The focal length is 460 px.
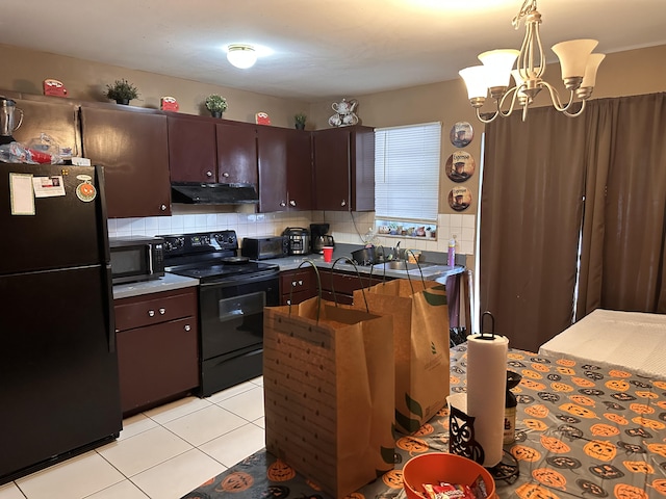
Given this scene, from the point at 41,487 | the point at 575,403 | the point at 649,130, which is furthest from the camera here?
the point at 649,130

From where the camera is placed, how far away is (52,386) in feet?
8.09

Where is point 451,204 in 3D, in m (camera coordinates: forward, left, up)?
(3.87, -1.00, 0.38)

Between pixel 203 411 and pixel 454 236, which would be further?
pixel 454 236

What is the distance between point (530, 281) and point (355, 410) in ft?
9.25

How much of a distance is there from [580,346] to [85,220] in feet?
8.66

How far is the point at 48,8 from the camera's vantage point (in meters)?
2.30

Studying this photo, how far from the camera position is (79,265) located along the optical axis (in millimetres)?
2498

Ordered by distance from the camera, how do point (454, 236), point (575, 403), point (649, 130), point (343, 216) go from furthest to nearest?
point (343, 216) → point (454, 236) → point (649, 130) → point (575, 403)

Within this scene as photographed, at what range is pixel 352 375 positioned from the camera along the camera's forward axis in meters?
0.97

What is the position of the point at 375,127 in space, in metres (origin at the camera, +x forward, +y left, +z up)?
(4.28, -0.40, 1.15)

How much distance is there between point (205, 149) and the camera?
11.9ft

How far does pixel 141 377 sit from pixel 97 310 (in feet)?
2.13

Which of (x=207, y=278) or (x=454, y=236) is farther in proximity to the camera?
(x=454, y=236)

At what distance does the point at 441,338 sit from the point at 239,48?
2.34m

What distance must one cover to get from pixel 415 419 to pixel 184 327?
7.68 ft

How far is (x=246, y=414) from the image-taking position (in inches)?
121

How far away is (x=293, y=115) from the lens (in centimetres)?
461

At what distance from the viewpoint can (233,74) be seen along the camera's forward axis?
3566mm

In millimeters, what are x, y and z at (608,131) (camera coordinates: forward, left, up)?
(2992, -1805, 775)

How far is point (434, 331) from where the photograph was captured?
128 cm

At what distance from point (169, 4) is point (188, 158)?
55.4 inches

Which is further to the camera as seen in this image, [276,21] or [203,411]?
[203,411]
